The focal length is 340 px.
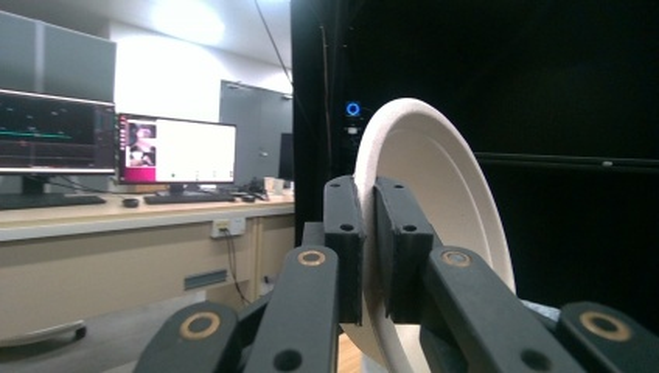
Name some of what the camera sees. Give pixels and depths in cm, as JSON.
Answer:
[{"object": "bowl", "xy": [440, 202], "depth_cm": 21.7}]

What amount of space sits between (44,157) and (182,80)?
3272 millimetres

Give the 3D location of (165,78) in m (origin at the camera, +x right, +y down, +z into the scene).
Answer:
(-2.088, -1.375, 4.261)

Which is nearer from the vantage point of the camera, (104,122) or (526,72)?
(526,72)

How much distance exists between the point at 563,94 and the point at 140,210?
1.656 meters

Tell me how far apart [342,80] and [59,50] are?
4.680 ft

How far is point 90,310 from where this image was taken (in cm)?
132.2

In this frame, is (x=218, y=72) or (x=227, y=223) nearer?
(x=227, y=223)

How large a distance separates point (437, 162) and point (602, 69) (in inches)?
43.51

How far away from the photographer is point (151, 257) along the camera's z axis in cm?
145.6

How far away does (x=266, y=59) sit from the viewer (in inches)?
206.87

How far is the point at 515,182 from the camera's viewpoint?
117.6cm

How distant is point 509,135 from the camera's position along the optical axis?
1.181m

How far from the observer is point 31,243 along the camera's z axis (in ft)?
3.872

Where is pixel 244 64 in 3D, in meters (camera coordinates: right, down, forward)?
(-1.264, -1.814, 4.995)

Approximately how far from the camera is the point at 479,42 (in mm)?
1238

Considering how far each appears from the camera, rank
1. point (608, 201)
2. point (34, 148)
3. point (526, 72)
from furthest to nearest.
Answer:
point (34, 148)
point (526, 72)
point (608, 201)

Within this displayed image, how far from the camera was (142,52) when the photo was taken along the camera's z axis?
405.6 centimetres
